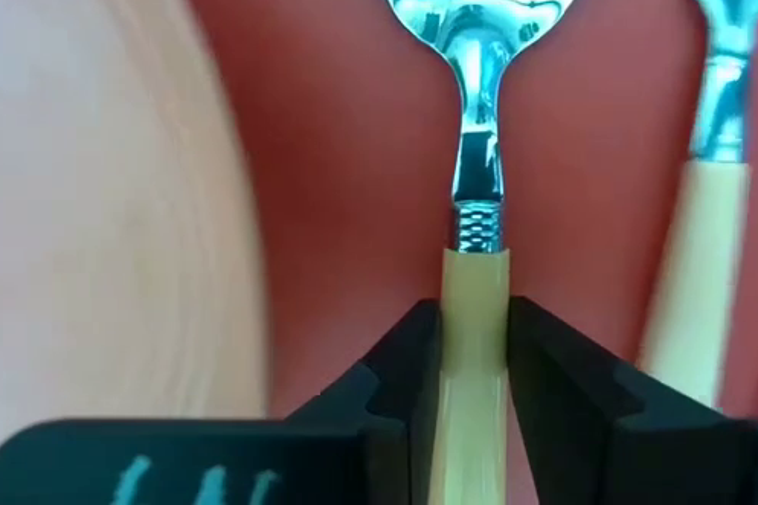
(1) Are the jaws located right of the fork @ (x=716, y=124) in this frame?
Solution: No.
(2) Which side of the image would the spoon @ (x=475, y=48) move toward on its way to the fork @ (x=716, y=124), the left or the right?
Solution: Right.
(3) For the fork @ (x=716, y=124) to reach the spoon @ (x=475, y=48), which vertical direction in the image does it need to move?
Solution: Up.
